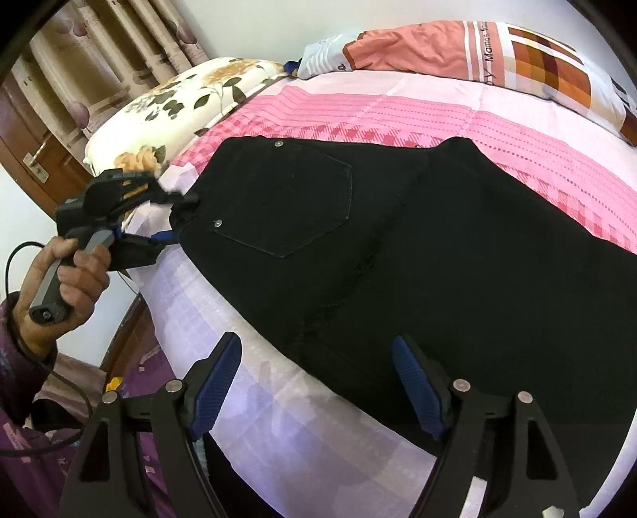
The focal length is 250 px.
From this vantage point, how far off is point (337, 372), in cm?
=> 13.8cm from the camera.
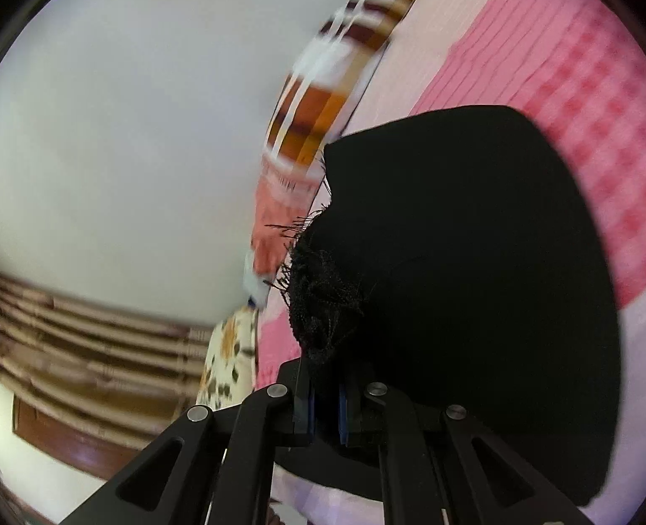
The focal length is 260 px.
From this vantage point, how far off is point (155, 364), in cm?
=> 101.5cm from the camera.
